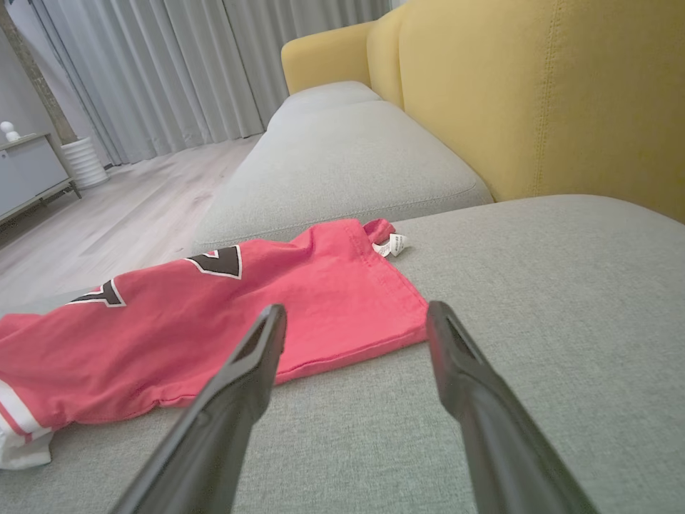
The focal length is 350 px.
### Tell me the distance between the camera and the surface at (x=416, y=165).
66.9 cm

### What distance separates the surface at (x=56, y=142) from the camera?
260.3 cm

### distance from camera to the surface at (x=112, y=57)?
325.6 cm

